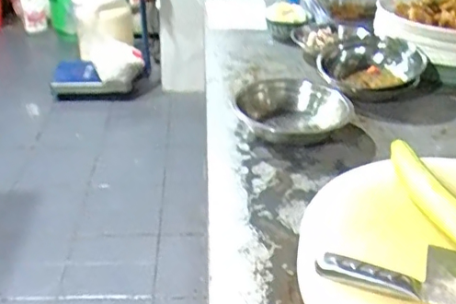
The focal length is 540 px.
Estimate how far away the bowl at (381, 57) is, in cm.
104.2
